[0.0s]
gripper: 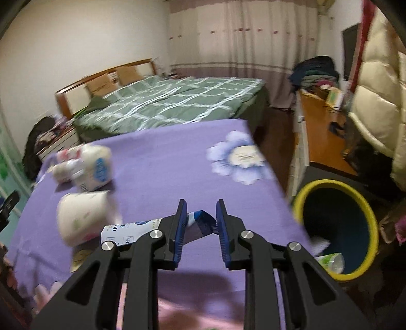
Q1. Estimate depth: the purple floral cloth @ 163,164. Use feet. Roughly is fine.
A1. The purple floral cloth @ 163,164 sits about 1 foot away.

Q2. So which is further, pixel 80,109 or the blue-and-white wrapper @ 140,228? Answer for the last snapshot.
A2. I'd go with pixel 80,109.

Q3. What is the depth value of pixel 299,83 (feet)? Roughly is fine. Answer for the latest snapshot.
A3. Around 5 feet.

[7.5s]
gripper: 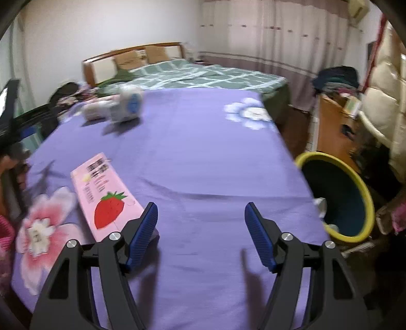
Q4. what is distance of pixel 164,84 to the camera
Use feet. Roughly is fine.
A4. Estimated at 4 feet.

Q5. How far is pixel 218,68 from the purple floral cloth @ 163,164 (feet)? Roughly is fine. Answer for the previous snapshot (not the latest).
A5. Straight line: 10 feet.

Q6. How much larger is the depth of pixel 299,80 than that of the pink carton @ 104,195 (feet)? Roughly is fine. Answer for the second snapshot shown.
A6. Roughly 6 feet.

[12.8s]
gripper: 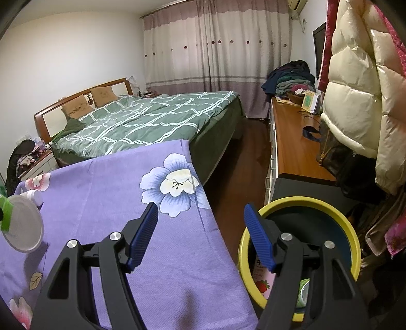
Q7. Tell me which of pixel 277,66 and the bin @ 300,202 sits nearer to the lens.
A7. The bin @ 300,202 is closer.

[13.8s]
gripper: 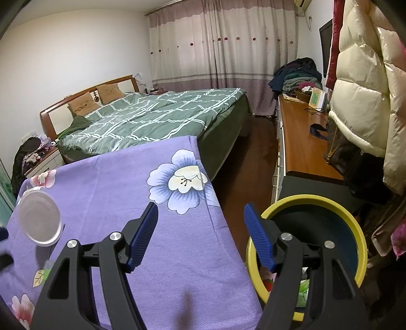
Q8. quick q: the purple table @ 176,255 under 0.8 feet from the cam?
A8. yes

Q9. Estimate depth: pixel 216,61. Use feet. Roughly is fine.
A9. About 8 feet from the camera.

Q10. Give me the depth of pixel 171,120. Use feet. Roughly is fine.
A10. Maybe 3 feet.

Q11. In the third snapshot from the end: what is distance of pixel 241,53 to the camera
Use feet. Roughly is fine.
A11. Approximately 8 feet.

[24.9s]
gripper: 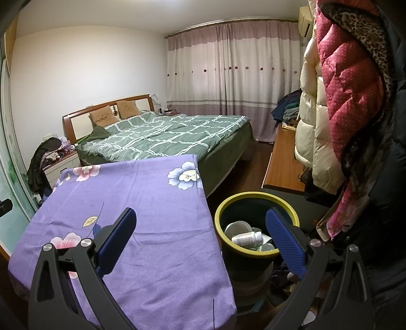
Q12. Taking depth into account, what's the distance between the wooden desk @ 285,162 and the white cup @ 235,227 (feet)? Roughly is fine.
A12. About 2 feet apart.

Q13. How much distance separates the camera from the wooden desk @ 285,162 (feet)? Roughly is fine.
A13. I'd estimate 3 feet.

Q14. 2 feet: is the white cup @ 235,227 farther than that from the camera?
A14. no

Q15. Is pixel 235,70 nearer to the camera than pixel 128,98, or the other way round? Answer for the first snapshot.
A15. It's pixel 128,98.

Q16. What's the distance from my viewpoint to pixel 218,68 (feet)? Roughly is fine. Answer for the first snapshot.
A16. Its depth is about 9 feet.

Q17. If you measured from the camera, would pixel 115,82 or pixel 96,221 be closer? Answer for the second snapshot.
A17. Pixel 96,221, by the look of it.

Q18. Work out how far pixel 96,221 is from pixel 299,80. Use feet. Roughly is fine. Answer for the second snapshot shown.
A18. Best guess: 10 feet.

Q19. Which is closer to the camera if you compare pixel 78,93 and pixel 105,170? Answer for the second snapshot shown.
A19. Pixel 105,170.

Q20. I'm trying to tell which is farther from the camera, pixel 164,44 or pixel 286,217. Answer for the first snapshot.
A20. Pixel 164,44, I'd say.

